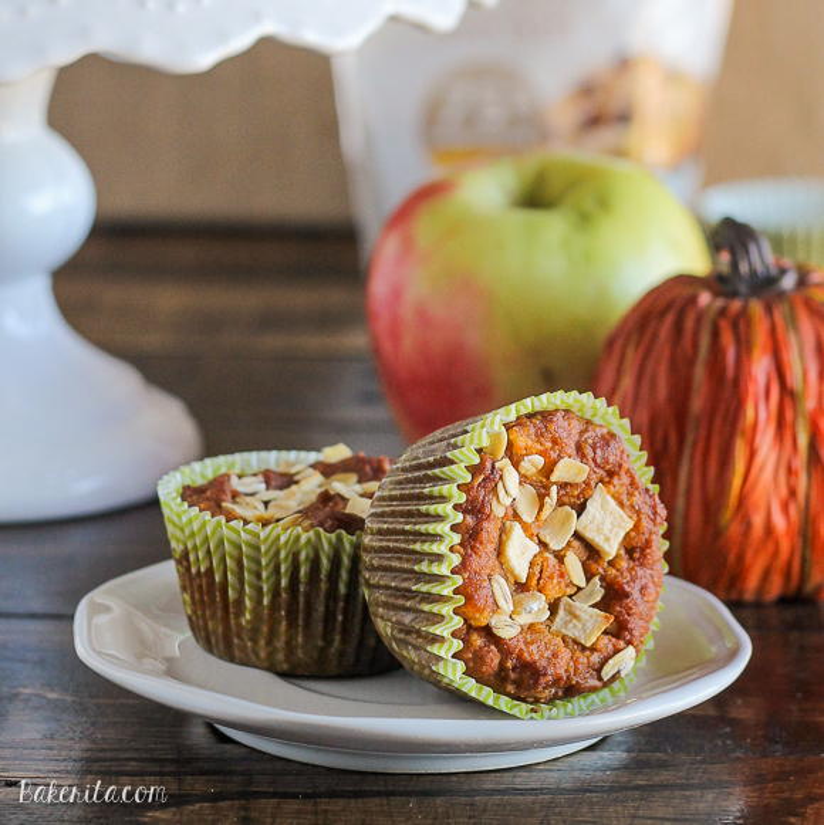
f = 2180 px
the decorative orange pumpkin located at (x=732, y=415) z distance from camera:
22.1 in
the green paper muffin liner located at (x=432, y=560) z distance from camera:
17.7 in
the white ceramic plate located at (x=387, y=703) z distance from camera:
19.0 in
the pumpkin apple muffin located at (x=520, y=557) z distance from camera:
17.9 in
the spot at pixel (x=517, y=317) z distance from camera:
26.3 in
